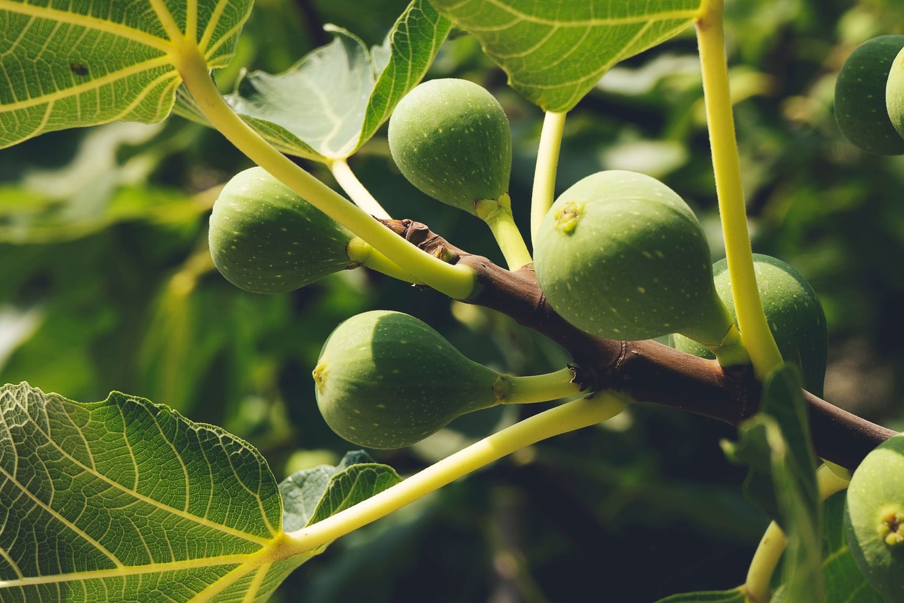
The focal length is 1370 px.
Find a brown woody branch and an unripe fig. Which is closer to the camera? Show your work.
Brown woody branch: pixel (649, 357), depth: about 30.0 cm
Unripe fig: pixel (628, 262), depth: about 27.0 cm
Compare the depths: 27.0 < 30.0
Closer to the camera: unripe fig
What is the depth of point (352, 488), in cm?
34.2
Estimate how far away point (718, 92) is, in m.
0.286
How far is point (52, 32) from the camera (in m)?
0.302
